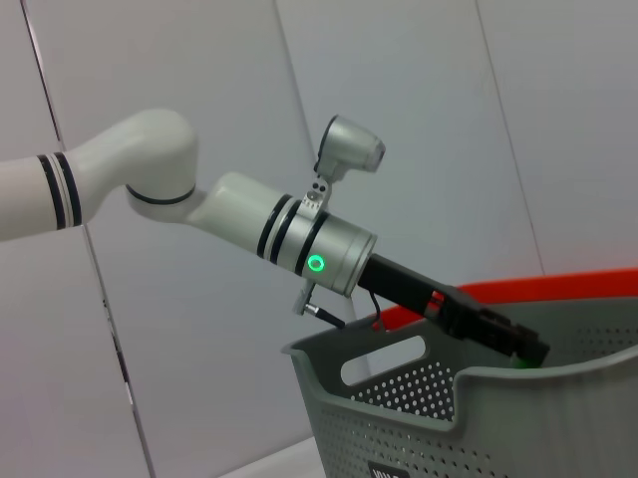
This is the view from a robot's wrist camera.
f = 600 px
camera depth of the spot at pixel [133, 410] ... 83.7 cm
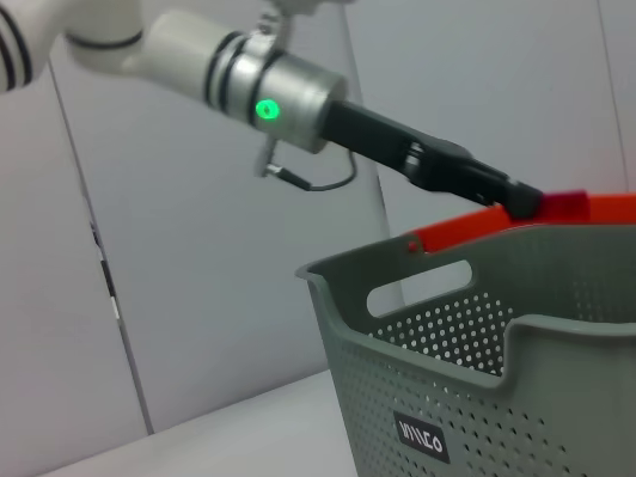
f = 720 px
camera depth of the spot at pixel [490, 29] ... 71.4 cm
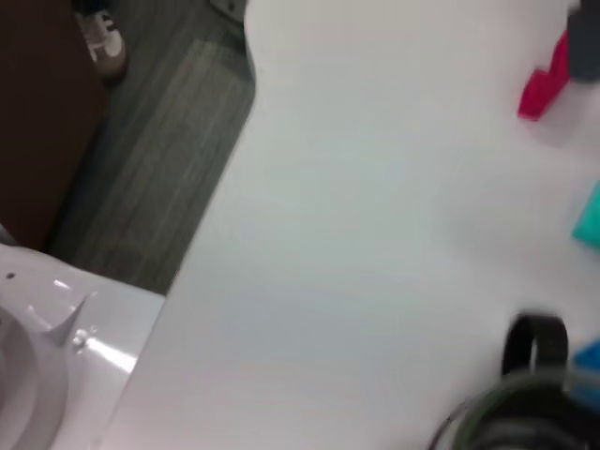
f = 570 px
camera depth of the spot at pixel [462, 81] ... 28.1 cm
